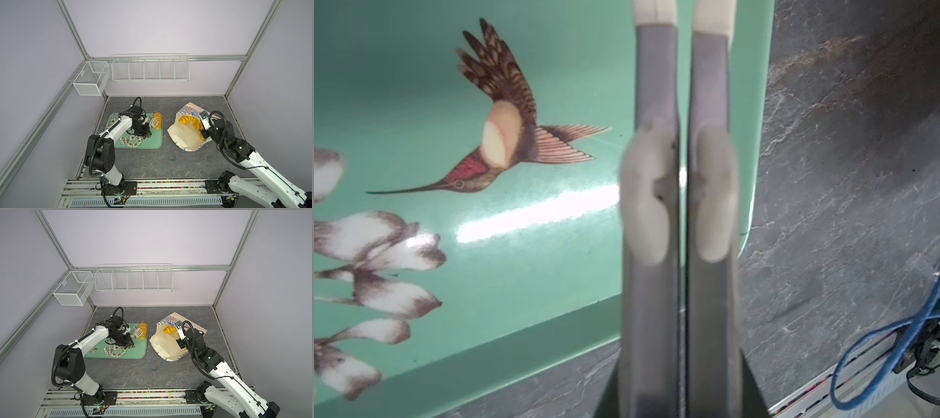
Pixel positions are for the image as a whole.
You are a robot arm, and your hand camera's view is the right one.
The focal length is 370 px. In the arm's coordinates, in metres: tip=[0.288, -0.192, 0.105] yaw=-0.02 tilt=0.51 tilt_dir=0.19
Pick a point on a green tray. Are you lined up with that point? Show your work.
Green tray: pixel (315, 10)
Spot straight below the gripper: (575, 218)
Gap right in the picture: about -0.068 m
Gap up in the picture: about 0.082 m
Picture right, in the arm's axes = (cos(yaw), sin(yaw)) = (cos(-0.02), sin(-0.02)) = (1.000, -0.020)
Picture up, in the arm's axes = (-sin(yaw), cos(yaw)) = (0.020, 1.000)
Move = gap right * picture right + gap up * picture up = -0.068 * (1.000, -0.020) + 0.082 * (0.020, 1.000) = (-0.066, 0.083) m
New position = tip + move = (0.288, -0.192) + (-0.066, 0.083) = (0.222, -0.109) m
Length of the move = sqrt((-0.066)^2 + 0.083^2) = 0.106 m
Lined up (within 0.02 m)? 0.106 >= 0.02, so no
